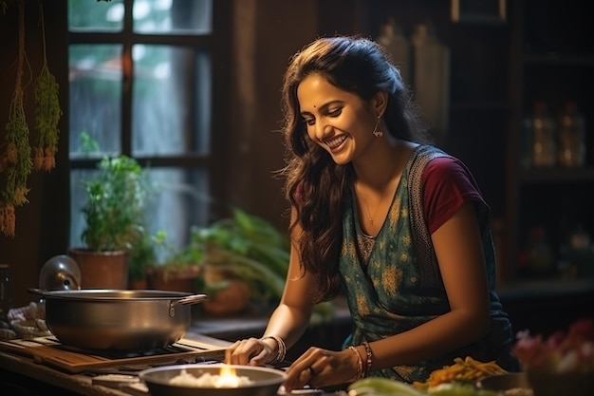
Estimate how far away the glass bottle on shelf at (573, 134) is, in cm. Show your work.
Edge pixels: (571, 101), (571, 167)
Actual size ~ 29.6 cm
Size in the image = 167 - 101 = 66 px
Focal length ~ 1530 px
Distance = focal length * actual size / size in the image = 1530 * 29.6 / 66 = 686.2 cm
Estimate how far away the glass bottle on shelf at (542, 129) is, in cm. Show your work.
Edge pixels: (543, 101), (543, 167)
Actual size ~ 28.8 cm
Size in the image = 167 - 101 = 66 px
Distance = focal length * actual size / size in the image = 1530 * 28.8 / 66 = 667.6 cm
